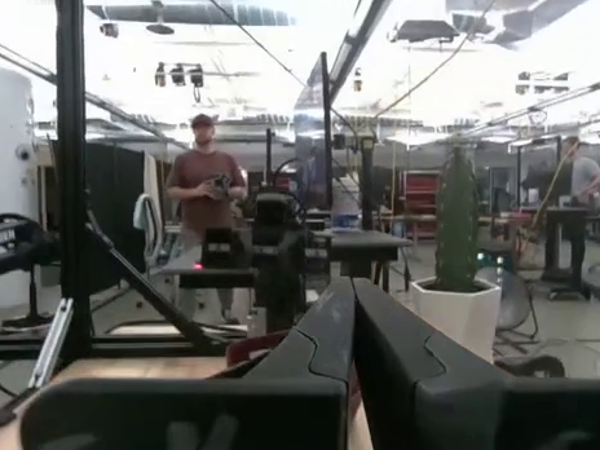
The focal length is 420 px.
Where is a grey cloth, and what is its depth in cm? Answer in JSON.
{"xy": [586, 171], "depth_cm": 440.5}
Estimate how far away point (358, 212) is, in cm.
171.3
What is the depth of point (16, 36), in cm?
378.3
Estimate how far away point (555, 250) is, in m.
4.41
